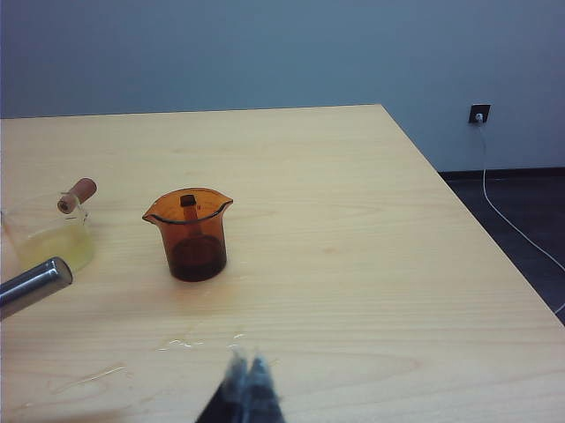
Estimate how far from the lens the spot at (470, 310) is. [meters] 0.30
Estimate how far from the lens the spot at (486, 90) is. [meters] 1.89
Estimate how far from the lens the spot at (503, 154) is. [meters] 2.07
Estimate how far from the lens the spot at (534, 148) is. [meters] 2.07
